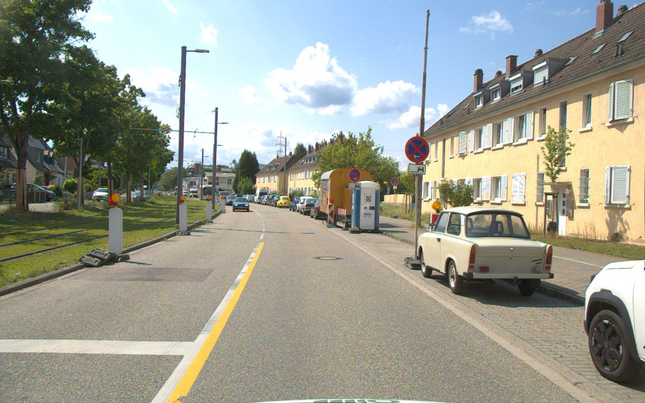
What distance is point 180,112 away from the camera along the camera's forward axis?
27.6 m

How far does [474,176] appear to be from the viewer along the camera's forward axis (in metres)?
33.5

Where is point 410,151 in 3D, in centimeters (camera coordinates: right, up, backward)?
(193, 104, -1263)

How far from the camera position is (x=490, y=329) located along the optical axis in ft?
21.7

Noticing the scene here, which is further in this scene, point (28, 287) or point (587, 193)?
point (587, 193)

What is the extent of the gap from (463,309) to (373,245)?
1035cm

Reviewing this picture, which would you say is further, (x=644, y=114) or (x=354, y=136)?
(x=354, y=136)

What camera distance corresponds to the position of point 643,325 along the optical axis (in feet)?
14.3

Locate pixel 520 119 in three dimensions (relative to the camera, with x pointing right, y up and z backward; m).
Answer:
(10.02, 3.90, -28.25)

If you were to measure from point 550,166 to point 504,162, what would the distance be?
190 inches

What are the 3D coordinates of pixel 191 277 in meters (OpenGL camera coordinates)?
(-2.64, -1.47, -10.50)

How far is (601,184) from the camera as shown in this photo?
20.9 metres

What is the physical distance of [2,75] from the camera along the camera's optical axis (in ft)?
94.1

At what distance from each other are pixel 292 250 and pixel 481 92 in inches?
910

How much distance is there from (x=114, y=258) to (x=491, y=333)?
936 centimetres

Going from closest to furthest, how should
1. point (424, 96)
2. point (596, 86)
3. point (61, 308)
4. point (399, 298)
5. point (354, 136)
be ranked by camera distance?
1. point (61, 308)
2. point (399, 298)
3. point (596, 86)
4. point (424, 96)
5. point (354, 136)

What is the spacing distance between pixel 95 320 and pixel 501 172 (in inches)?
1038

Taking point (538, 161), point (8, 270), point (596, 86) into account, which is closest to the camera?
point (8, 270)

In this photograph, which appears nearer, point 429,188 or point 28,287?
point 28,287

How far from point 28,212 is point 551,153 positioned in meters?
27.9

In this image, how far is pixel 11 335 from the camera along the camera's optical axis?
5.95 m

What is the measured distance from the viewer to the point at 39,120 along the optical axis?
1251 inches

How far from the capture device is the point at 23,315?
704cm
